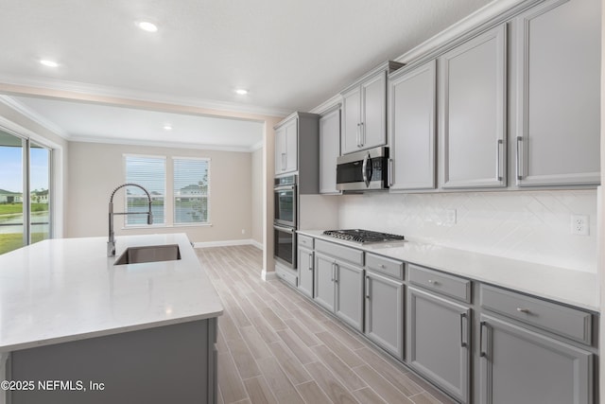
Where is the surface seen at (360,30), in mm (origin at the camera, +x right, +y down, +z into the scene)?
(472, -1389, 2400)

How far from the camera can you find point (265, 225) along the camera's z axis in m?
4.68

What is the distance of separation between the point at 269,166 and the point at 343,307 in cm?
256

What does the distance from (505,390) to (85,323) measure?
6.40 ft

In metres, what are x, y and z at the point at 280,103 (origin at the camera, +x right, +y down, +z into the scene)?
(-0.32, -1.41, 4.25)

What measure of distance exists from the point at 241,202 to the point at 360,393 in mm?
6550

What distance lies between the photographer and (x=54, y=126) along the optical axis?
218 inches

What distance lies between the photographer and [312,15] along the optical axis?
221 centimetres

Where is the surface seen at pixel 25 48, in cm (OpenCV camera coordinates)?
(-251, -139, 268)

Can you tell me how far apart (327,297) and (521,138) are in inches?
89.3

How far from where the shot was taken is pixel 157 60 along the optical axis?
290cm

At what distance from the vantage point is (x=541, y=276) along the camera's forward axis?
5.31 feet

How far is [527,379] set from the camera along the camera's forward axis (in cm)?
144

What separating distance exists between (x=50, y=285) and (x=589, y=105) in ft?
8.94

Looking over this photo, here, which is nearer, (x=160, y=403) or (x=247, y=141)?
(x=160, y=403)

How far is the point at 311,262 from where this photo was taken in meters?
3.50

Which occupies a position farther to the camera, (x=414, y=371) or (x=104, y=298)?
(x=414, y=371)

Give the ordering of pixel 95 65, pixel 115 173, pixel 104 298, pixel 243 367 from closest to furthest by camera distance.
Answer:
pixel 104 298, pixel 243 367, pixel 95 65, pixel 115 173

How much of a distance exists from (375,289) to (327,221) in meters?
1.78

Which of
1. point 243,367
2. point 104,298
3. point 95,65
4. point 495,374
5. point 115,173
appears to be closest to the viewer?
point 104,298

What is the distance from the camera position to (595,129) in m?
1.37

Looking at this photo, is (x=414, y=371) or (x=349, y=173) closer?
(x=414, y=371)

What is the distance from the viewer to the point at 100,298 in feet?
4.15
